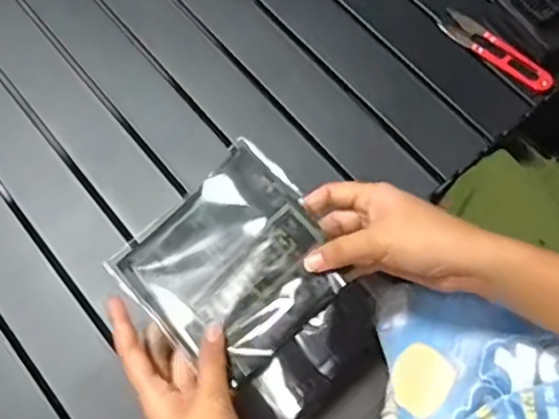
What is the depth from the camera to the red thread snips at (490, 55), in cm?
57.7
